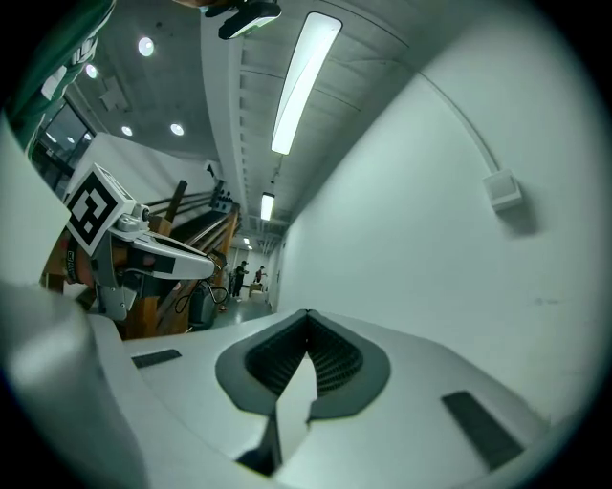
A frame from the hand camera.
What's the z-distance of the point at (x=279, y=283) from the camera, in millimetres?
Maybe 3062 mm.

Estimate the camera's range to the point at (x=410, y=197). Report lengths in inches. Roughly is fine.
Its depth is about 19 in.

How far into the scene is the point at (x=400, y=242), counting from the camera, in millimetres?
506 mm or so.

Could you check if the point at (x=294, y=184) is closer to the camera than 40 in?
No

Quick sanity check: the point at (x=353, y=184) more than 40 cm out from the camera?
Yes

